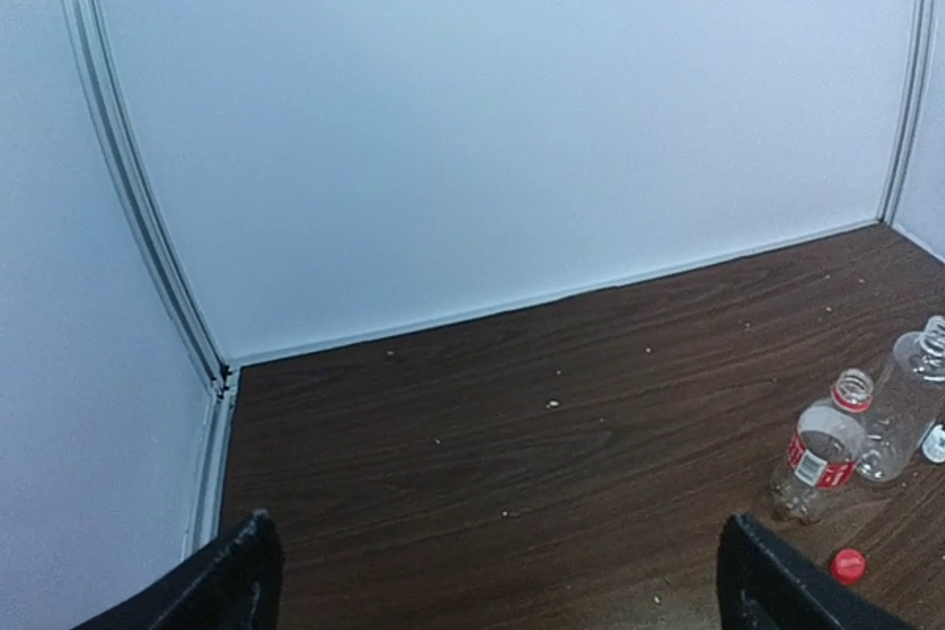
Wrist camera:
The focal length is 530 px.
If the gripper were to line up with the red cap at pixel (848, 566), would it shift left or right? Right
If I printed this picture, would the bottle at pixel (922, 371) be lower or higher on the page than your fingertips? Higher
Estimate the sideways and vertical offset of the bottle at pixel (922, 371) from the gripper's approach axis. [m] 0.349 m right, then 0.121 m down
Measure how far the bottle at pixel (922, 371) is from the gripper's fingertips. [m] Roughly 0.425 m
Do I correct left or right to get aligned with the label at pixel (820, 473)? Right
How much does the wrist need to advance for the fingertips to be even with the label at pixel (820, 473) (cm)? Roughly 18.3 cm
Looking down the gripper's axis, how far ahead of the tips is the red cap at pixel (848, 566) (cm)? Roughly 13.6 cm
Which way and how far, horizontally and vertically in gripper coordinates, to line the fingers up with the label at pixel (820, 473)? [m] 0.248 m right, then 0.190 m down
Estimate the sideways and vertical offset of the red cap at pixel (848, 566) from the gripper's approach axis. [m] 0.289 m right, then 0.264 m down
